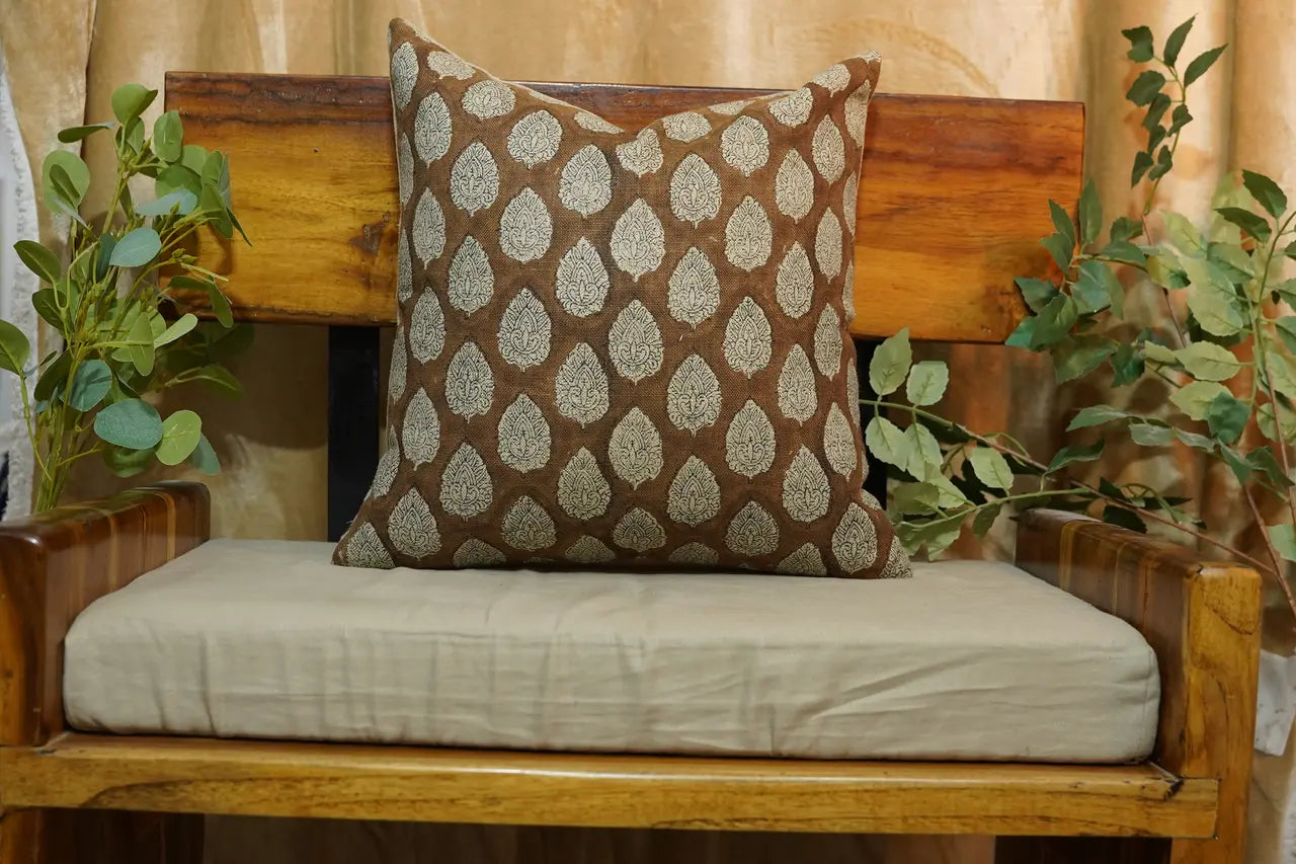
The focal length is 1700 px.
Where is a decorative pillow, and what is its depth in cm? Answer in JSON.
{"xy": [623, 332], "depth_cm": 140.4}
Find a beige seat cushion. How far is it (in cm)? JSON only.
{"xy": [616, 656], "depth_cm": 125.7}
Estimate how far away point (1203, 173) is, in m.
1.704
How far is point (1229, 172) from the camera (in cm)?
168.6
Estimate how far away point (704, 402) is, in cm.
140.3
